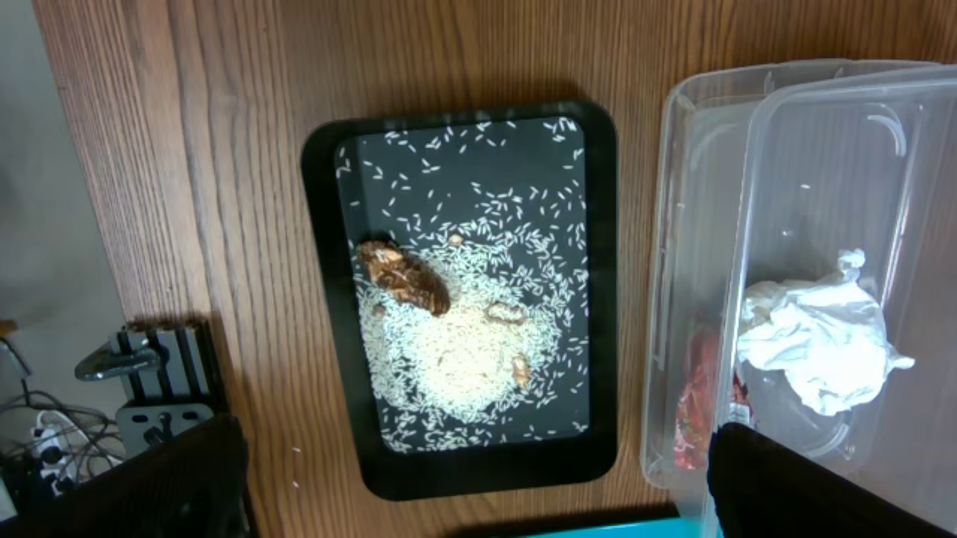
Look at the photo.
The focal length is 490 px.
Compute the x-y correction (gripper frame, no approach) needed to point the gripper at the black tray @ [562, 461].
67 millimetres right and 241 millimetres down.

